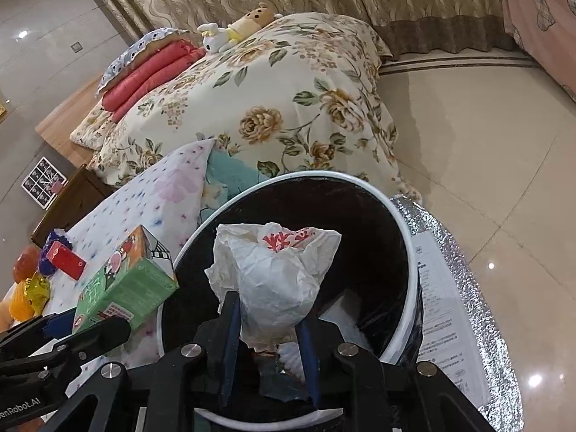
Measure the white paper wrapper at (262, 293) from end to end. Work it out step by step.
Actual size ≈ 5.7 cm
Endpoints: (248, 345), (281, 226)
Size in the image = √((281 − 248)² + (345 − 226)²) = 123 px
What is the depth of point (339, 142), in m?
0.69
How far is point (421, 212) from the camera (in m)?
0.42
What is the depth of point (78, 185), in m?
1.24
